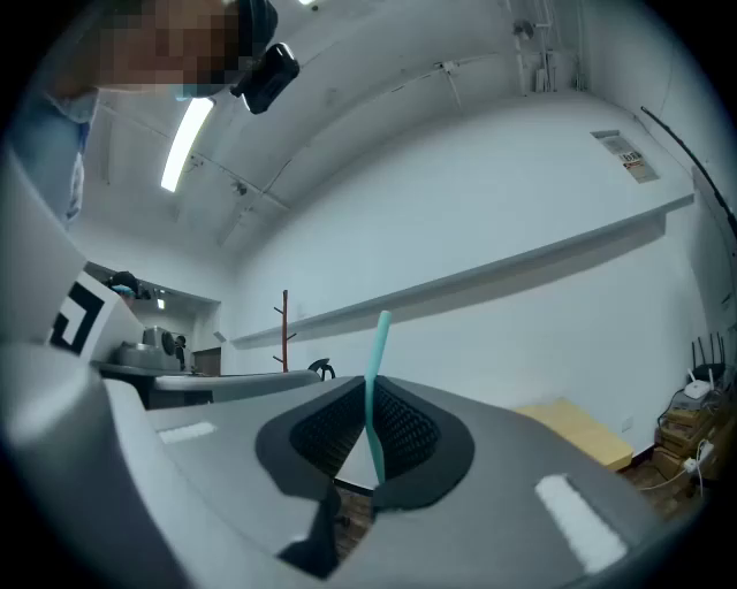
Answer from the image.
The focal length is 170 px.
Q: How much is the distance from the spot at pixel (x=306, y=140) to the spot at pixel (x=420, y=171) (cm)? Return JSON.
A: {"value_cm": 128}
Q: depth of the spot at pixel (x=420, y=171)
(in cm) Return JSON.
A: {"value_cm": 112}
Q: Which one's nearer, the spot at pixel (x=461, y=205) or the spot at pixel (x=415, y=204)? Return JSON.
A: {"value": "spot at pixel (x=461, y=205)"}
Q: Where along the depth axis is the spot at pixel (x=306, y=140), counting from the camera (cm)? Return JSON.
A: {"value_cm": 142}
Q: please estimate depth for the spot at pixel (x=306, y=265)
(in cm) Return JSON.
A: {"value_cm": 153}
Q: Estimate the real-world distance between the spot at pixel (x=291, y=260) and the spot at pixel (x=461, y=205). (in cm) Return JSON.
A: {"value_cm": 158}
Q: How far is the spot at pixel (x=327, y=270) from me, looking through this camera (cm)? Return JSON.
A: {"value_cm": 135}
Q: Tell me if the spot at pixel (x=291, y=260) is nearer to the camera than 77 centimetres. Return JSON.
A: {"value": false}
